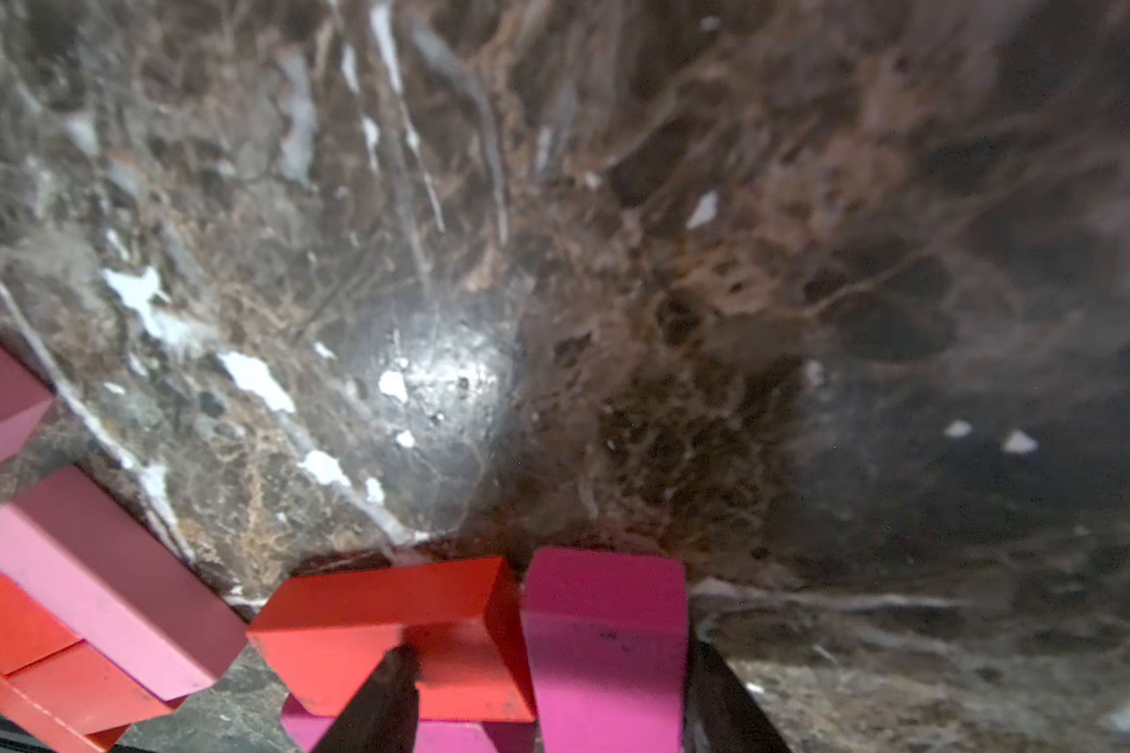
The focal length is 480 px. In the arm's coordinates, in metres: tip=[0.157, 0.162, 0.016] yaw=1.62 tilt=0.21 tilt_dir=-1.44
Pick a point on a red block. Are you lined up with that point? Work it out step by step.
Red block: pixel (386, 603)
Where the gripper would land: (547, 664)
Error right in the image ≈ -0.033 m
Error up in the image ≈ 0.009 m
Image right, in the arm's axes = (cos(yaw), sin(yaw)) = (cos(1.62), sin(1.62)) = (-0.049, 0.999)
Image up, in the arm's axes = (-sin(yaw), cos(yaw)) = (-0.999, -0.049)
Move = error right * image right + error up * image up = -0.033 * (-0.049, 0.999) + 0.009 * (-0.999, -0.049) = (-0.007, -0.033) m
New position = tip + move = (0.157, 0.162) + (-0.007, -0.033) = (0.150, 0.129) m
Length of the move = sqrt((-0.007)^2 + (-0.033)^2) = 0.034 m
Lined up (within 0.02 m)? 0.034 >= 0.02, so no
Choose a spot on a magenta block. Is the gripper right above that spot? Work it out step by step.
Magenta block: pixel (607, 663)
Where the gripper would land: (547, 664)
Error right in the image ≈ 0.012 m
Error up in the image ≈ 0.011 m
Image right, in the arm's axes = (cos(yaw), sin(yaw)) = (cos(1.62), sin(1.62)) = (-0.049, 0.999)
Image up, in the arm's axes = (-sin(yaw), cos(yaw)) = (-0.999, -0.049)
Move = error right * image right + error up * image up = 0.012 * (-0.049, 0.999) + 0.011 * (-0.999, -0.049) = (-0.012, 0.011) m
New position = tip + move = (0.157, 0.162) + (-0.012, 0.011) = (0.145, 0.173) m
Length of the move = sqrt((-0.012)^2 + 0.011^2) = 0.016 m
Lined up (within 0.02 m)? 0.016 < 0.02, so yes
